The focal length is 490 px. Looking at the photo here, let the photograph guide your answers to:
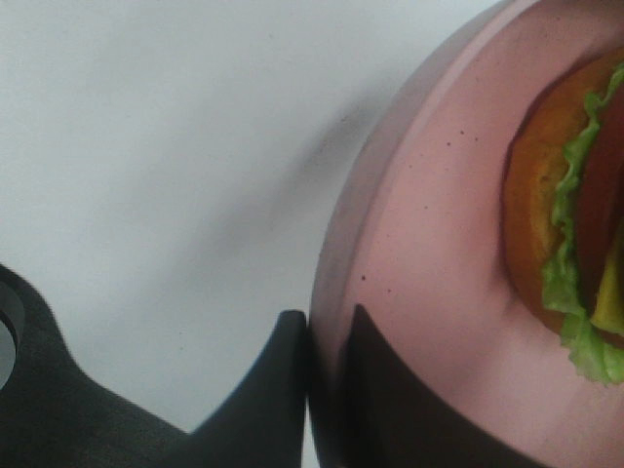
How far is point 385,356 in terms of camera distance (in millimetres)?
87

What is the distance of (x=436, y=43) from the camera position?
29.5cm

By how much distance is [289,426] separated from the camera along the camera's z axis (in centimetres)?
6.8

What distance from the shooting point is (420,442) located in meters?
0.07

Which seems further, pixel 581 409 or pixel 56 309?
pixel 56 309

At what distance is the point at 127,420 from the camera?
24.9 cm

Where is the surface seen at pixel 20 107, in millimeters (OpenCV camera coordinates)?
(-124, -46, 209)

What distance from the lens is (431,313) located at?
134 millimetres

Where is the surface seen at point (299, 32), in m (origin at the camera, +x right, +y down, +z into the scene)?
(-0.007, -0.096, 0.256)

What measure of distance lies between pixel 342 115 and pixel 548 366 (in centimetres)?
17.1

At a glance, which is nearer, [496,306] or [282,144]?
[496,306]

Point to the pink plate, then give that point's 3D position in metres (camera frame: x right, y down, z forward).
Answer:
[419,245], at (0.028, 0.008, 0.129)

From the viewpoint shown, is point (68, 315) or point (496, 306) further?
point (68, 315)

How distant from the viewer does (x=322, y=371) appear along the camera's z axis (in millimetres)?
95

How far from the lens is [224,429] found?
6.7cm

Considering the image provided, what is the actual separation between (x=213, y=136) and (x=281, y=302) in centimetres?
10.0

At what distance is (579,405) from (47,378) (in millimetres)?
221
